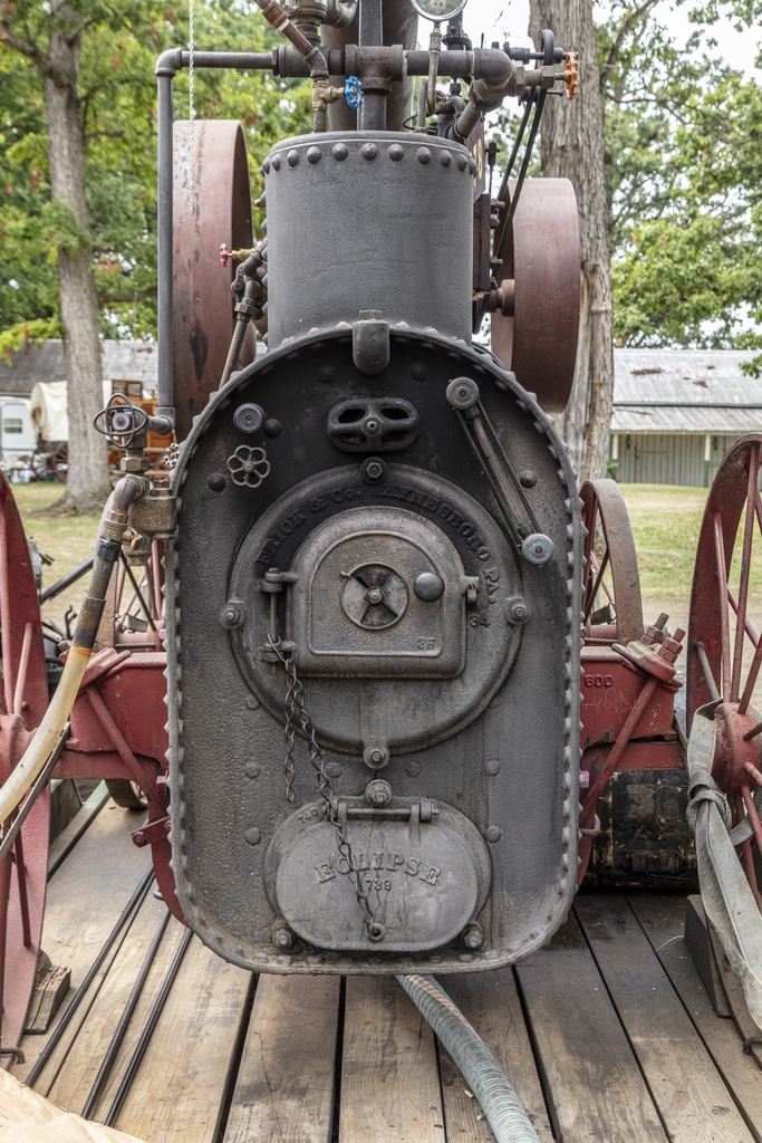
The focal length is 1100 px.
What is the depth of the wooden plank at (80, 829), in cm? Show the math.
Opposite edges: (106, 787), (48, 865)
Real size ≈ 38.3 cm
Apparent size = sqrt((106 - 48)^2 + (865 - 787)^2) = 97 px
Distance = focal length * real size / apparent size = 1100 * 38.3 / 97 = 434.3 cm
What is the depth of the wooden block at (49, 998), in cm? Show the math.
Opposite edges: (43, 951), (26, 1034)
Real size ≈ 22.1 cm
Apparent size = sqrt((43 - 26)^2 + (1034 - 951)^2) = 85 px
Distance = focal length * real size / apparent size = 1100 * 22.1 / 85 = 286.0 cm
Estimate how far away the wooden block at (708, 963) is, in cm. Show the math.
Opposite edges: (689, 895), (719, 1016)
Real size ≈ 34.7 cm
Apparent size = sqrt((719 - 689)^2 + (1016 - 895)^2) = 125 px
Distance = focal length * real size / apparent size = 1100 * 34.7 / 125 = 305.4 cm
